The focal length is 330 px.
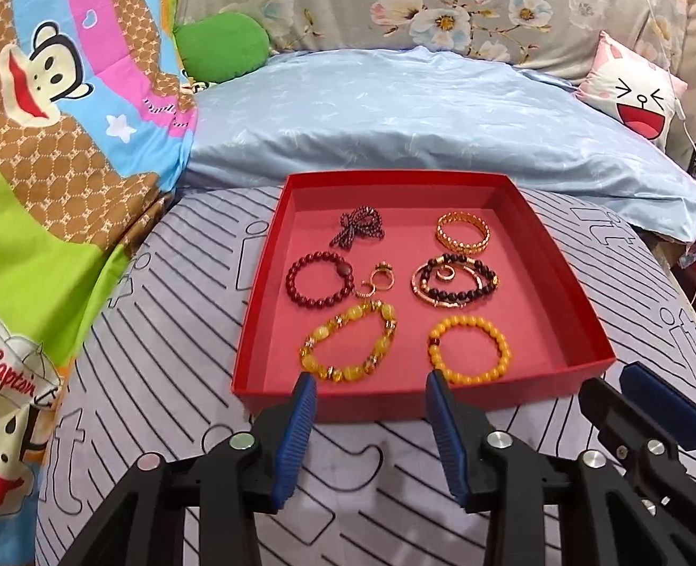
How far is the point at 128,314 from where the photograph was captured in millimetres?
268

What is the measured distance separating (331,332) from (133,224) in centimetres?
32.4

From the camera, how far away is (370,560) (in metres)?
0.136

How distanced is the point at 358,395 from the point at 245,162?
16.44 inches

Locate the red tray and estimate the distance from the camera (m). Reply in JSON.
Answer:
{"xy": [556, 267], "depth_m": 0.232}

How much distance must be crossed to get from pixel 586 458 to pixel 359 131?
0.471m

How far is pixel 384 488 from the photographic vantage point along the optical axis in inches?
6.57

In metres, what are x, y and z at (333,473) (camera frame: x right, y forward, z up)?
(-0.010, 0.176, -0.116)

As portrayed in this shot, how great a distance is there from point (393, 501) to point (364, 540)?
3.0 centimetres

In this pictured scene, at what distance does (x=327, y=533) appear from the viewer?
149mm

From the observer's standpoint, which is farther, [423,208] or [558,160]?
[558,160]

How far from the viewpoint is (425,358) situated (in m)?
0.226

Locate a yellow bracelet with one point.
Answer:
[467,346]

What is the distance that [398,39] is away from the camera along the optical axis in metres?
0.926

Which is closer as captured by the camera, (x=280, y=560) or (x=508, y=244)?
(x=280, y=560)

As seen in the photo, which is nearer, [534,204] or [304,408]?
[304,408]

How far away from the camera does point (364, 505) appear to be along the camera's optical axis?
0.160 m

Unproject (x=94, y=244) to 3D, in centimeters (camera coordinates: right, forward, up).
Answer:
(-29.6, 29.3, 4.6)

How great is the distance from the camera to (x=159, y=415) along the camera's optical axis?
201 mm
